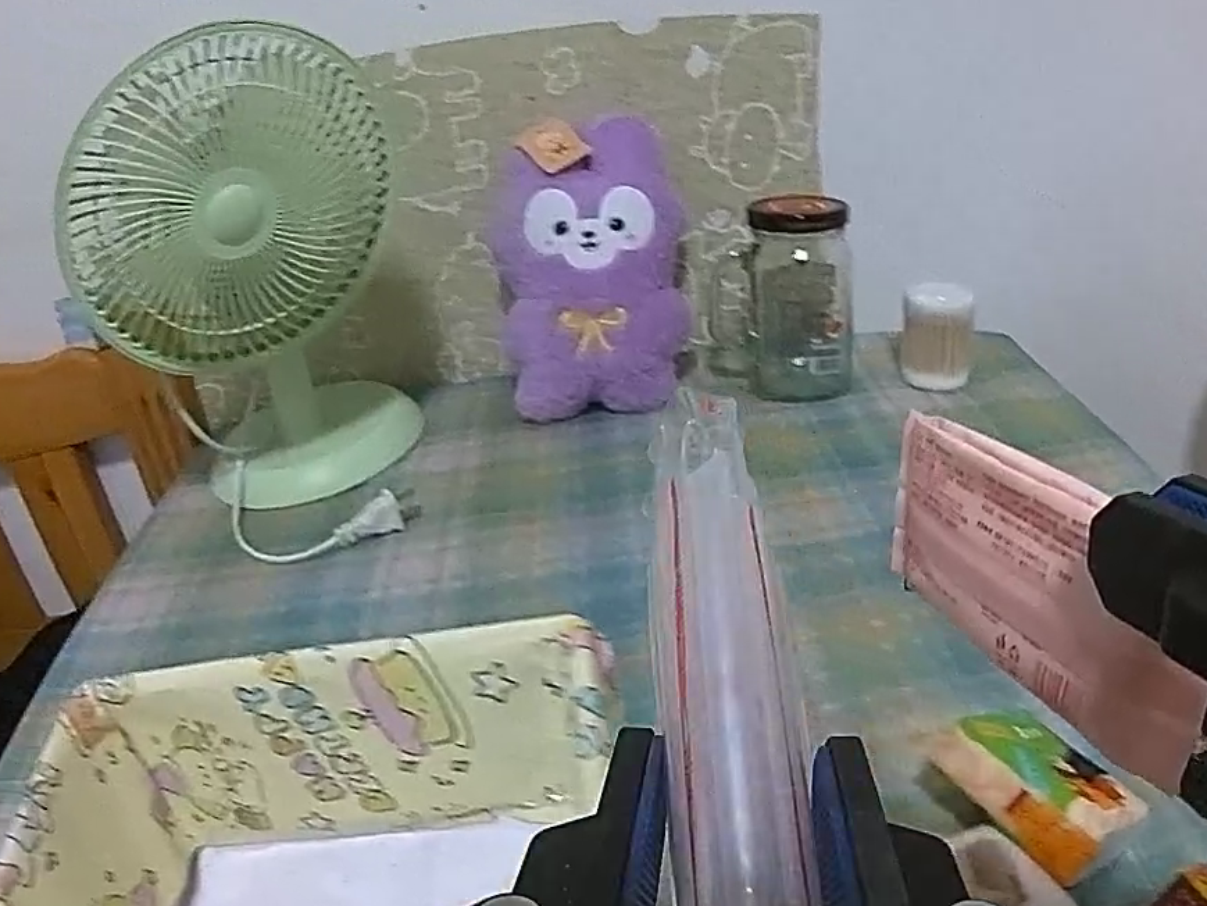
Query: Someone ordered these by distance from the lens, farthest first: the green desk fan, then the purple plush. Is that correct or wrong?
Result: Wrong
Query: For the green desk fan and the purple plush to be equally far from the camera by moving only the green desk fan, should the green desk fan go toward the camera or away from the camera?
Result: Away from the camera
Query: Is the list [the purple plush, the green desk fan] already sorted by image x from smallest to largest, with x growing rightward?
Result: No
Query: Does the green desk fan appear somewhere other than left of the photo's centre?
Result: No
